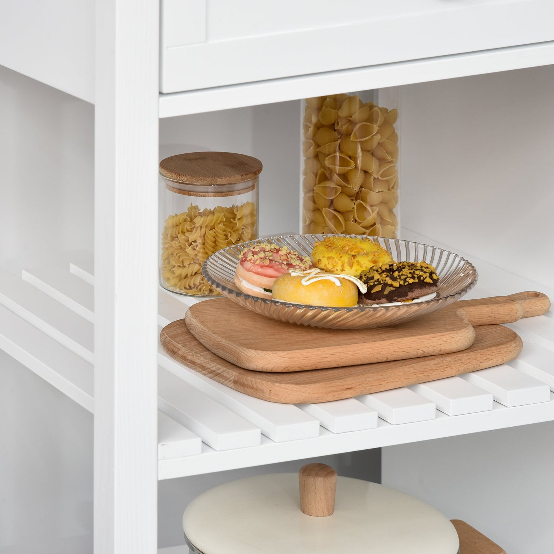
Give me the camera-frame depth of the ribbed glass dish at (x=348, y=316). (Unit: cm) approximately 113.3 cm
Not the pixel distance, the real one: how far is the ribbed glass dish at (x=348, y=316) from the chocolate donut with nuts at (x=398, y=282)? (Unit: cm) approximately 6.1 cm
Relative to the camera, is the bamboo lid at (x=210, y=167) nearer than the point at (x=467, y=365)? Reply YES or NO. NO
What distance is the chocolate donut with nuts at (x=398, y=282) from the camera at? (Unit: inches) approximately 45.7 in
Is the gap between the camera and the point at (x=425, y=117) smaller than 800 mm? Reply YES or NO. NO
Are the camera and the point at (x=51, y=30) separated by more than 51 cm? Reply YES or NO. YES
